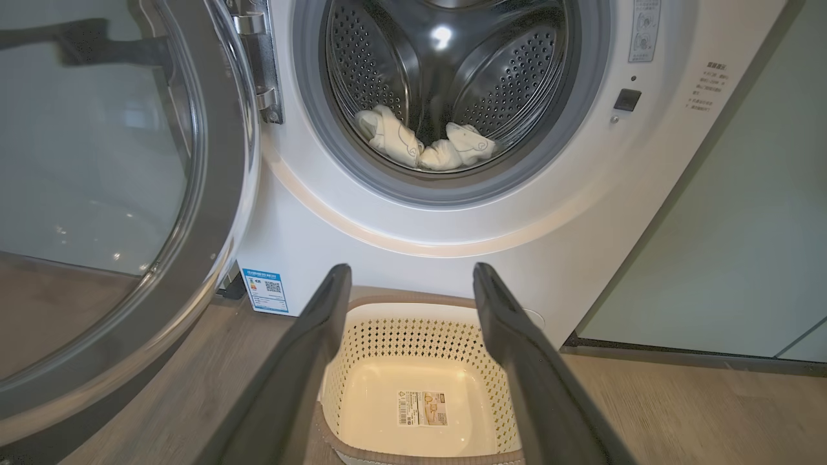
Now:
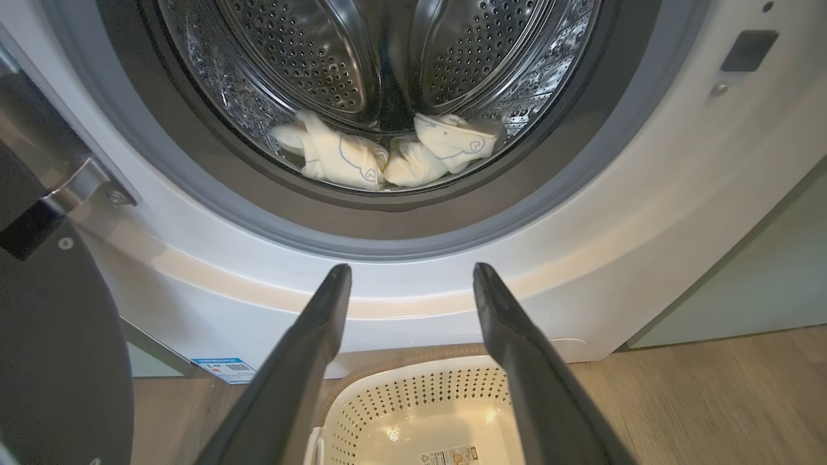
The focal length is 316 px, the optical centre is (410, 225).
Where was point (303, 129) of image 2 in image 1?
[380, 114]
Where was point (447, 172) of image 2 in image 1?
[461, 163]
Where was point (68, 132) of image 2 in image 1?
[272, 75]
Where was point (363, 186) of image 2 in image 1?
[405, 161]
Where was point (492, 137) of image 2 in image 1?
[493, 142]
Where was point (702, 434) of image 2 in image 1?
[632, 426]
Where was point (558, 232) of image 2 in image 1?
[524, 204]
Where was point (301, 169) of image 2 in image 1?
[369, 141]
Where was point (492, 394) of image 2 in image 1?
[466, 351]
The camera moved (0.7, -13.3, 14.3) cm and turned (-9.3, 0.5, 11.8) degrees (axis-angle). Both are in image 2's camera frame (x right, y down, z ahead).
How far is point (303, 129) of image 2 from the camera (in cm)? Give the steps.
Same point in image 1: (380, 114)
Lens distortion: small
Corrected for the turn = (380, 114) rotated by (9.3, -0.5, -11.8) degrees = (346, 62)
Disparity in y = 62 - 129 = -67 px
Pixels from centre = 62 - 225 = -163 px
Depth = (focal length * move down - pixels from centre * move ahead) / disparity = (316 * (-13.3) - (-163) * 14.3) / (-67) = (-4202.8 - (-2330.9)) / (-67) = -1871.9 / (-67) = 27.9 cm
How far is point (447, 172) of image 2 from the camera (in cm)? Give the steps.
Same point in image 1: (461, 163)
Lens distortion: small
Corrected for the turn = (461, 163) rotated by (9.3, -0.5, -11.8) degrees = (441, 98)
Disparity in y = 98 - 172 = -74 px
Pixels from centre = 98 - 225 = -127 px
Depth = (focal length * move down - pixels from centre * move ahead) / disparity = (316 * (-13.3) - (-127) * 14.3) / (-74) = (-4202.8 - (-1816.1)) / (-74) = -2386.7 / (-74) = 32.3 cm
